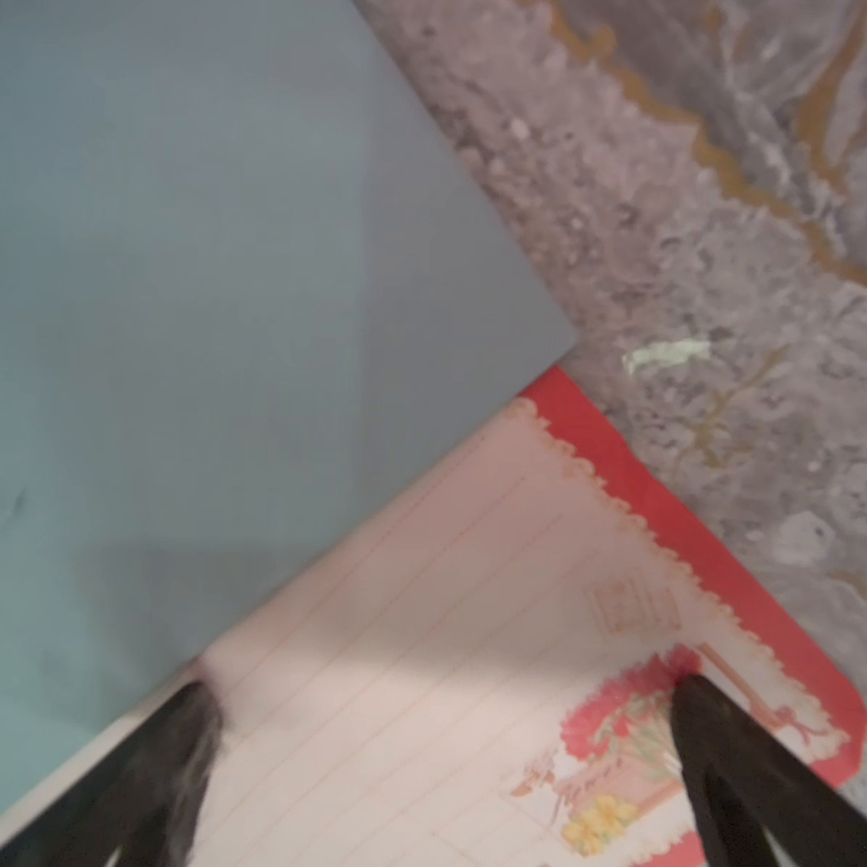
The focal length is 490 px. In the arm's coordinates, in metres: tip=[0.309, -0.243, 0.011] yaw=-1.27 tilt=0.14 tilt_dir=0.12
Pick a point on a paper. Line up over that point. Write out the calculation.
Paper: pixel (445, 684)
Spot straight below the gripper: (447, 699)
Offset right in the picture ≈ -0.001 m
Offset up in the picture ≈ 0.004 m
Picture right, in the arm's axes = (cos(yaw), sin(yaw)) = (cos(-1.27), sin(-1.27)) = (0.296, -0.955)
Picture up, in the arm's axes = (-sin(yaw), cos(yaw)) = (0.955, 0.296)
Move = offset right × picture right + offset up × picture up = -0.001 × (0.296, -0.955) + 0.004 × (0.955, 0.296) = (0.004, 0.002) m
Goal = tip + move = (0.309, -0.243) + (0.004, 0.002) = (0.313, -0.241) m
Distance to move = √(0.004² + 0.002²) = 0.004 m
Lined up already (within 0.02 m)? 0.004 < 0.02, so yes
